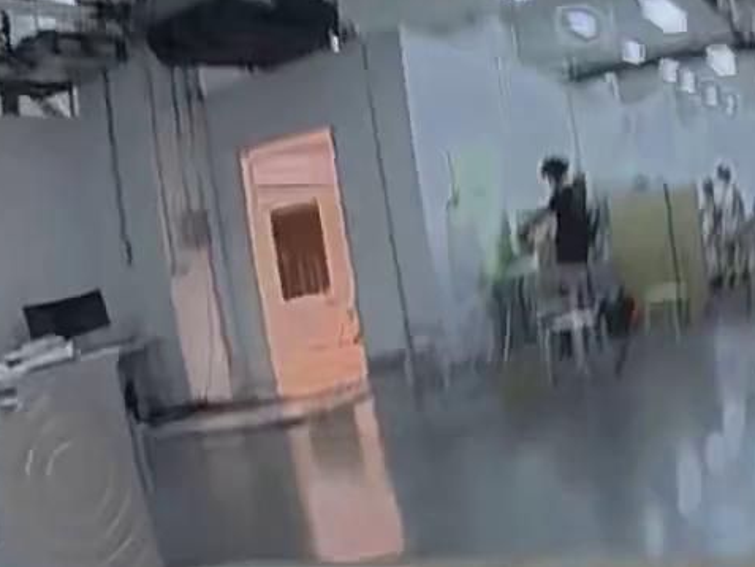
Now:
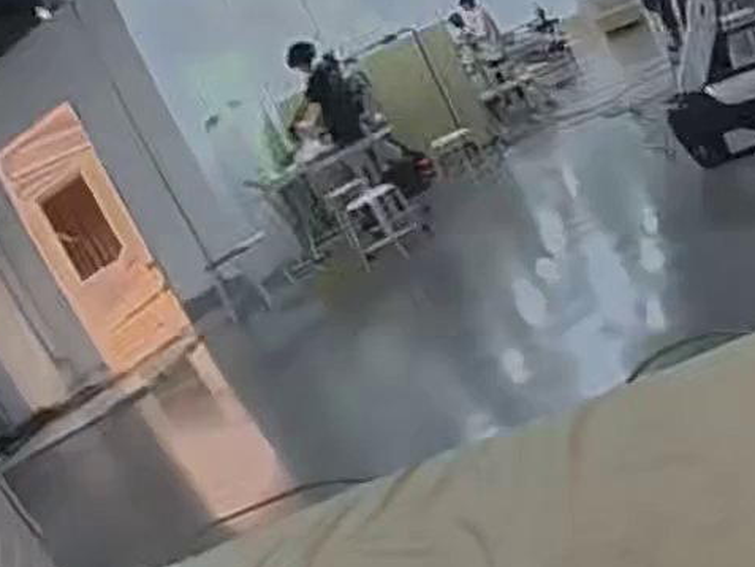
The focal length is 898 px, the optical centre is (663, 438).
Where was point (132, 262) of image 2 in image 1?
[335, 301]
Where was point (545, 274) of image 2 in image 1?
[713, 453]
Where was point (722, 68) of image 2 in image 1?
out of view
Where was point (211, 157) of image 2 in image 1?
[441, 234]
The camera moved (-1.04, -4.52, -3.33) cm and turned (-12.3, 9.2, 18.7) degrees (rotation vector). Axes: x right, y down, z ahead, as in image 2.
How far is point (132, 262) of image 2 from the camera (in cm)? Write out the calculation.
Match in image 1: (335, 301)
Lens distortion: too large to triangulate
Depth by eye ≈ 665.2 cm
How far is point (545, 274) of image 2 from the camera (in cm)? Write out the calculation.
Match in image 1: (713, 453)
Lens distortion: small
Without the rotation = (713, 453) rotated by (12.3, -9.2, -18.7) degrees = (540, 267)
Parallax in y = 267 - 274 = -7 px, too small to triangulate
Depth by eye ≈ 371.1 cm
